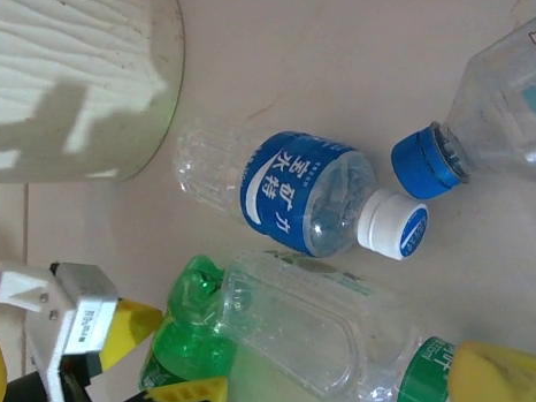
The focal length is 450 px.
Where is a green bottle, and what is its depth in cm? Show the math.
Location: (185, 353)
Opposite edges: (164, 319), (235, 344)
Size in pixels = sqrt((235 - 164)^2 + (344 - 319)^2) = 75 px
Actual size ≈ 5.2 cm
Distance from the camera = focal length * actual size / size in pixels = 450 * 5.2 / 75 = 31.2 cm
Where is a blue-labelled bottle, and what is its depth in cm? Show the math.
Location: (304, 188)
Opposite edges: (285, 244), (315, 137)
Size in pixels = sqrt((315 - 285)^2 + (244 - 137)^2) = 111 px
Actual size ≈ 5.9 cm
Distance from the camera = focal length * actual size / size in pixels = 450 * 5.9 / 111 = 23.9 cm
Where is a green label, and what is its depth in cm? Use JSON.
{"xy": [423, 389], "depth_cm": 19.0}
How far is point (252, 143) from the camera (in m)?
0.26
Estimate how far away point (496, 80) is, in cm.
16.7
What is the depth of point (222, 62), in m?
0.36
